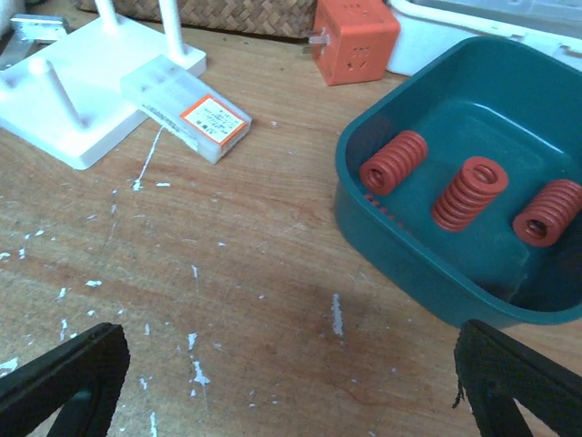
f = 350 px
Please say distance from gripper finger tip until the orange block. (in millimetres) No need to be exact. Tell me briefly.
292 mm away.
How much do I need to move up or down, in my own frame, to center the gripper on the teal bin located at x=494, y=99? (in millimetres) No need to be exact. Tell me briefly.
22 mm up.
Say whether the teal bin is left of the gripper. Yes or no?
No.
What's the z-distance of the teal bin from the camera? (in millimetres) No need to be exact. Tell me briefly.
Somewhere near 332 mm.
